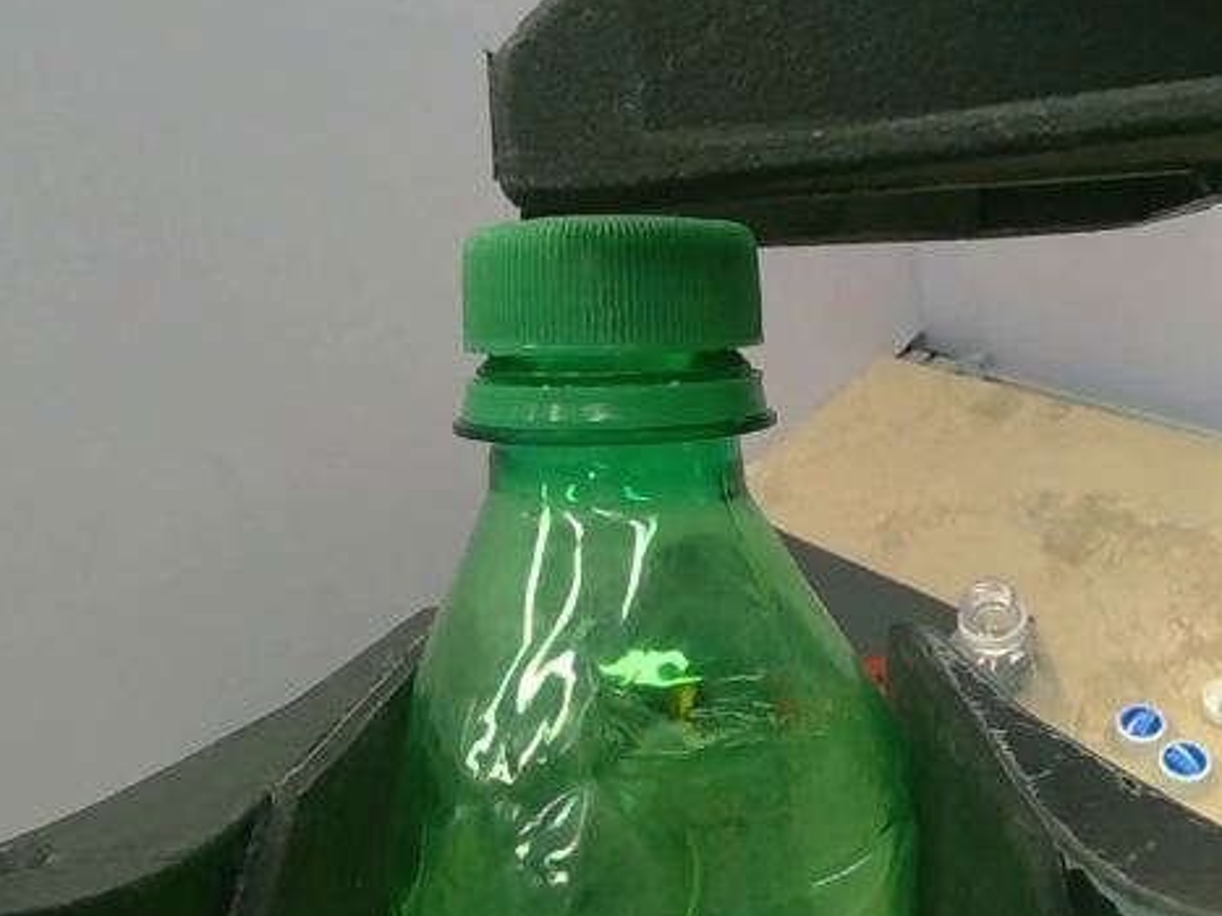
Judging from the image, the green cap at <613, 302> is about 2.8 cm long.
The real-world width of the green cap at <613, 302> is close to 2.0 cm.
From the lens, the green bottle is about 9.6 cm away.
